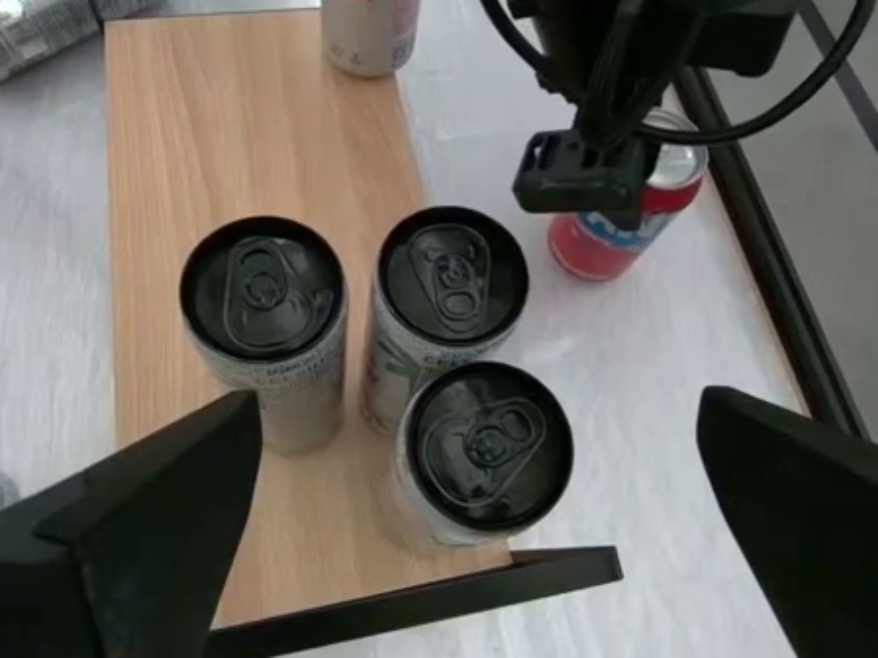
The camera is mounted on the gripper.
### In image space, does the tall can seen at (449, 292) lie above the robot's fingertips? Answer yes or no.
Yes.

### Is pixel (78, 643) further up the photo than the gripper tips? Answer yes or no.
No.

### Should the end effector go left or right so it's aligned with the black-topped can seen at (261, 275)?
Left.

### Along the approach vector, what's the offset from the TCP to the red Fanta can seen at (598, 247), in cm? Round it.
30 cm.

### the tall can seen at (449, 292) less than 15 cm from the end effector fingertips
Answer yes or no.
Yes.

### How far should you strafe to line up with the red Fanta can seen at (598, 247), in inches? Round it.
4 in to the right.

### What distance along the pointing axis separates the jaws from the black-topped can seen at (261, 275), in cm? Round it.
11 cm.

